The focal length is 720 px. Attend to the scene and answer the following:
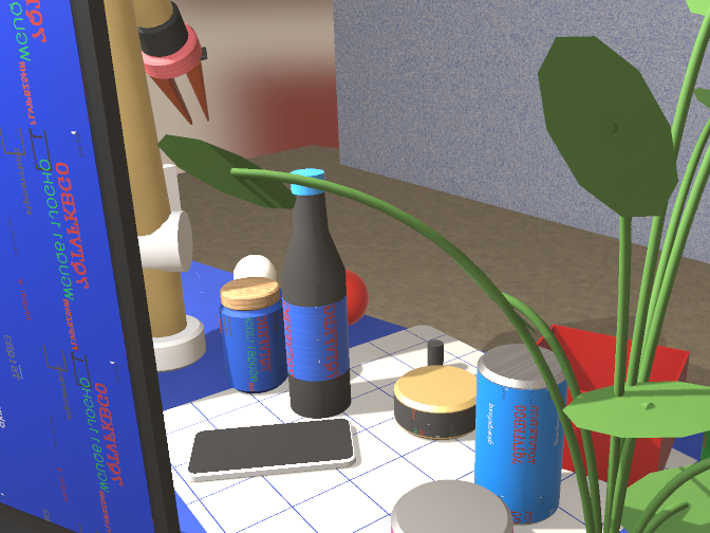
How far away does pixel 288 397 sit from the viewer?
72.8 centimetres

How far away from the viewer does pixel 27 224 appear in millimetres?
341

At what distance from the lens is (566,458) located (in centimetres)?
59.0

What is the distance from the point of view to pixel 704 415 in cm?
25.1

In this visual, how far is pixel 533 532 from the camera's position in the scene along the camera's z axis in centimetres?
52.5

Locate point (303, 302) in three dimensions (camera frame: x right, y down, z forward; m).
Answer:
(-0.046, 0.033, 0.648)

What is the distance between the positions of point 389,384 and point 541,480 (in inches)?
9.84

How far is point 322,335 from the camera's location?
0.659 meters

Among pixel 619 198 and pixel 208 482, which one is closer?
pixel 619 198

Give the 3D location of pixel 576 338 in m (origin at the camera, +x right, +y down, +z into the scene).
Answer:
(0.210, 0.069, 0.674)

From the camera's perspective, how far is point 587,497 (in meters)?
0.296

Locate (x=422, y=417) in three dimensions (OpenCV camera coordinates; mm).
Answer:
(60, 134, 636)

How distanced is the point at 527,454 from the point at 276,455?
0.731 ft

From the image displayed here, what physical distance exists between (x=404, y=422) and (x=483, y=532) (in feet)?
0.603

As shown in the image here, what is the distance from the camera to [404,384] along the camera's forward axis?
0.671 metres

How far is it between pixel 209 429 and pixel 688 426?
49.3 centimetres

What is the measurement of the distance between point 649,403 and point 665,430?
15mm

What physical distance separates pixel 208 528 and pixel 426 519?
0.559 feet

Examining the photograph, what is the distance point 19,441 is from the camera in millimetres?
402
